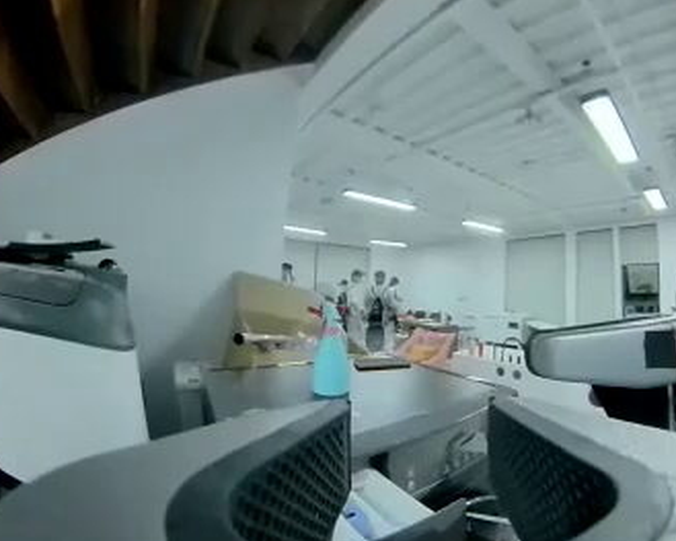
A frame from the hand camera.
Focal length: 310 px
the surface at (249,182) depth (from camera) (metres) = 1.86
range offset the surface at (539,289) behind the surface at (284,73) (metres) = 2.79
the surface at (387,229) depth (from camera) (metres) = 5.31
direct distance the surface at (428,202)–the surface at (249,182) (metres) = 3.60
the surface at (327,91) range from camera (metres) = 2.01
